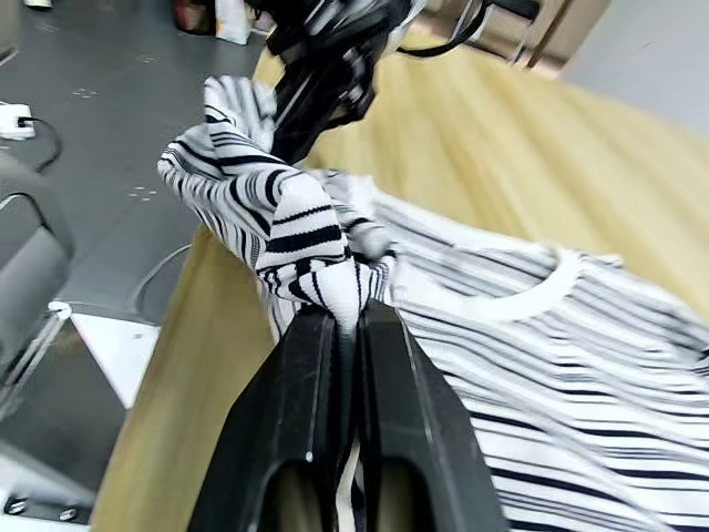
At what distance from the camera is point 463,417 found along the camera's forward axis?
0.06m

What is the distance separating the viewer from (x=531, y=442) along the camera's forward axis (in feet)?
0.52

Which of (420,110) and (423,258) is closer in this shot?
(423,258)

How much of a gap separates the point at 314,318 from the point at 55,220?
26.7 cm

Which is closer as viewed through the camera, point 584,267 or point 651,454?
point 651,454

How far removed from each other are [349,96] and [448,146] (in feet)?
0.64

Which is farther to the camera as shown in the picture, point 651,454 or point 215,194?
point 651,454

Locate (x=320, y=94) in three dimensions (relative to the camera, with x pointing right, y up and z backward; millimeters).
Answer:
(-18, 107, -189)

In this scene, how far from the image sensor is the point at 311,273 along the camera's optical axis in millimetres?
81

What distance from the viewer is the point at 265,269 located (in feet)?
0.29

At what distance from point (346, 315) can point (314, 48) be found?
6.59 inches

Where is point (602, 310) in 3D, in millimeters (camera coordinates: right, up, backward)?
(169, -17, -228)

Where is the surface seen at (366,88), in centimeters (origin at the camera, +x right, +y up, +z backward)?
(0.8, 11.9, -20.3)

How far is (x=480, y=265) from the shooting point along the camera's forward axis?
8.93 inches

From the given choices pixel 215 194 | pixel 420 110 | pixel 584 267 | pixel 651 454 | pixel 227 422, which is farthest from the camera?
pixel 420 110

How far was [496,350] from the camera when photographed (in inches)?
7.34

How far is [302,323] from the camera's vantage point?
75 mm

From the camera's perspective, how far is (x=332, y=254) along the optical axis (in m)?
0.08

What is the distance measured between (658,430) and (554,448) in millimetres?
71

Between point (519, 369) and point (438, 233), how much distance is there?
0.10 m

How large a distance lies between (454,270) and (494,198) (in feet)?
0.45

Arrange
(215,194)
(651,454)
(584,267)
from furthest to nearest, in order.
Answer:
(584,267) > (651,454) > (215,194)

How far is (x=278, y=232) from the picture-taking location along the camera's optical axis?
86 mm
